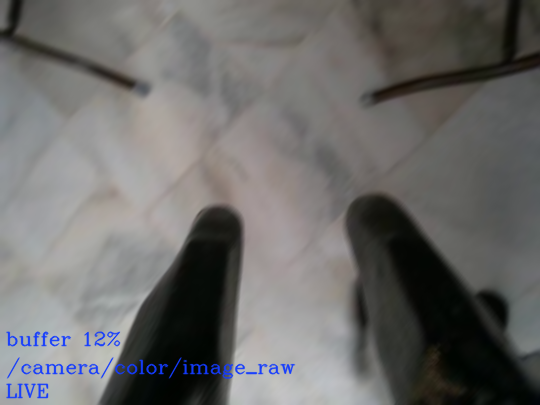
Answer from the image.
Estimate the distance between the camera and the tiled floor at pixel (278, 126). 0.689 meters
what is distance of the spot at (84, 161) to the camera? 0.746 meters
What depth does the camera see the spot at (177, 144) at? 0.709 meters
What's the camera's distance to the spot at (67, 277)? 0.721 meters
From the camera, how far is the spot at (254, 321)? 0.661 meters
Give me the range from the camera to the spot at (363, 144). 0.668 meters
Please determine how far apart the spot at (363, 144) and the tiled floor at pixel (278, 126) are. 0.166 meters
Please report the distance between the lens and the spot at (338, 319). 0.644 meters
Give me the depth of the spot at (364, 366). 0.632 meters
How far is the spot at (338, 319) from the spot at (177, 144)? 0.461 meters
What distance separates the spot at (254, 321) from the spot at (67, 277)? 0.401 meters
